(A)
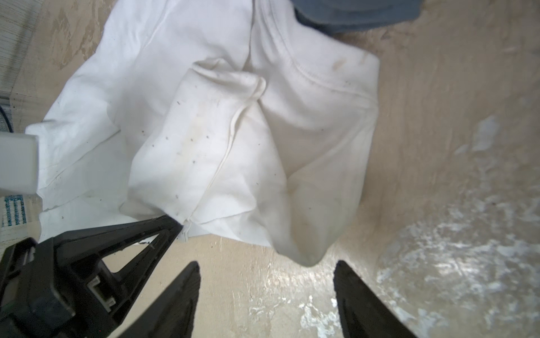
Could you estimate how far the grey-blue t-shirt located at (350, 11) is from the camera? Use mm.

About 112 millimetres.

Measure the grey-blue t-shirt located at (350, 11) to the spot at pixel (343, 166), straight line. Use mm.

That's roughly 86 millimetres.

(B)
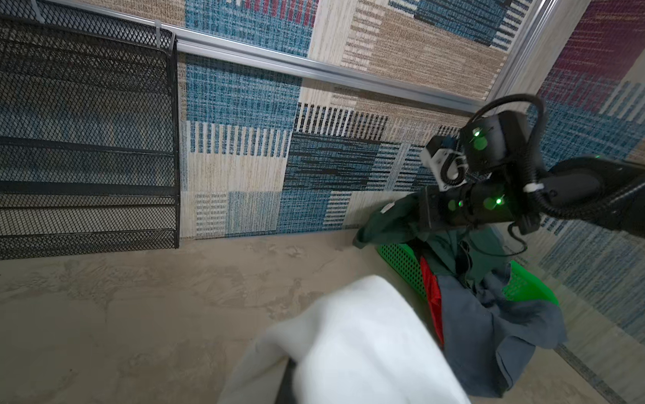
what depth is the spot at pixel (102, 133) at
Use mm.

Somewhere near 424 millimetres.

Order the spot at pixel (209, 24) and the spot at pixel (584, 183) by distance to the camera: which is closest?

The spot at pixel (584, 183) is nearer the lens.

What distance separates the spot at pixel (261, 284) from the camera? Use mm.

524 millimetres from the camera.

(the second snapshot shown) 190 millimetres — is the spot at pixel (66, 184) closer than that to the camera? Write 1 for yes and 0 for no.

0

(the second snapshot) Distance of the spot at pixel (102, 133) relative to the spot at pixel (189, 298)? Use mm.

~308 millimetres

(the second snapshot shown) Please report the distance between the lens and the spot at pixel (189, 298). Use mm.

Estimated at 456 millimetres.

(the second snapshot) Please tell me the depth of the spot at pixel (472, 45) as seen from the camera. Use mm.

The camera is 627 millimetres from the spot at pixel (472, 45).

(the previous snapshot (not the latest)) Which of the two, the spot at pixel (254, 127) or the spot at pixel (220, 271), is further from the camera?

The farther one is the spot at pixel (220, 271).

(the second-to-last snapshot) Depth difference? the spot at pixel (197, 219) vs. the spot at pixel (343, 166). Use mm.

The spot at pixel (197, 219) is 47 millimetres farther back.

